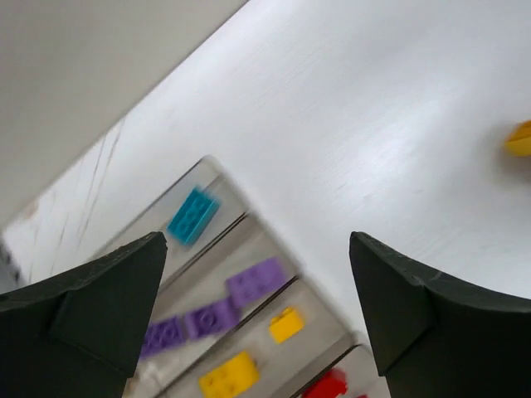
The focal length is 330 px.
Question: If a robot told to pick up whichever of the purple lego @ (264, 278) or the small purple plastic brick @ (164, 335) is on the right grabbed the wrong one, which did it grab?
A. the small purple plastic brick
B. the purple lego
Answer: A

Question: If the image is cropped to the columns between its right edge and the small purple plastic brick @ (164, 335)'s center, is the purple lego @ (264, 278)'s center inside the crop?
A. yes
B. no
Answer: A

